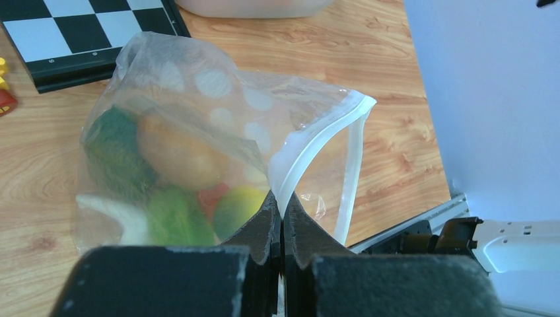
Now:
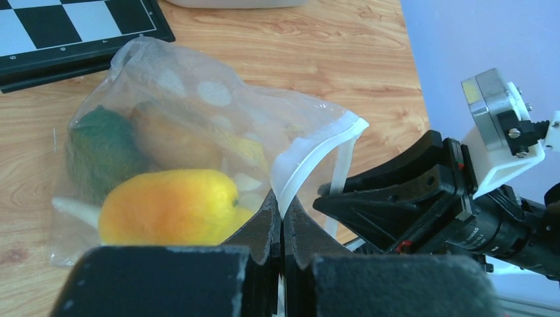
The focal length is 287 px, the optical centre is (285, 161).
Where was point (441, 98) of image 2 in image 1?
[446, 107]
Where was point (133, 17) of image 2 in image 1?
[157, 25]
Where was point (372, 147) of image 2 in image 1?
[379, 153]
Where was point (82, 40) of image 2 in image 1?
[112, 46]
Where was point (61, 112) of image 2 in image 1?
[89, 112]
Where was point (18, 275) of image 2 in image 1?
[48, 261]
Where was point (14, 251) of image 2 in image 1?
[45, 240]
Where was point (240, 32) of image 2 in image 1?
[254, 40]
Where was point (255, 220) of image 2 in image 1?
on the gripper
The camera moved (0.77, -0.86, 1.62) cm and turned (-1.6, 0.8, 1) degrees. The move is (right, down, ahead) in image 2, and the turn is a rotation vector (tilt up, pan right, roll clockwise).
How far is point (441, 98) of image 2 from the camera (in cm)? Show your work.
Match in image 1: (446, 107)
Lens distortion: small
Corrected for the turn = (446, 107) rotated by (1.6, -0.8, -1) degrees = (441, 96)
Disparity in y = 96 - 98 = -2 px, too small to triangulate
Depth by eye ≈ 72.2 cm
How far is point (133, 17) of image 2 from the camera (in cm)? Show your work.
Match in image 1: (157, 25)
Lens distortion: small
Corrected for the turn = (157, 25) rotated by (1.6, -0.8, -1) degrees = (148, 16)
Disparity in x = 148 - 133 = 15 px
Pixels from centre = 148 - 285 = -137 px
Depth = (focal length · move right - pixels from centre · move ahead) / disparity = (287 · 0.77 - (-137) · 1.62) / 15 = (220.99 - (-221.94)) / 15 = 442.93 / 15 = 29.5 cm
